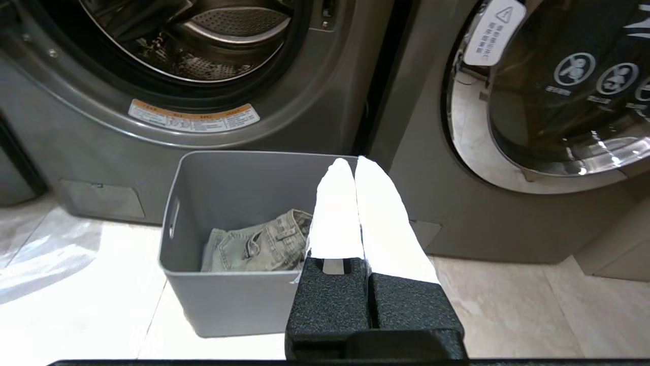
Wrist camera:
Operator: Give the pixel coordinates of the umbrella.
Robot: This photo doesn't show any umbrella.
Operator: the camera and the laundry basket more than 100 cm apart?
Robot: no
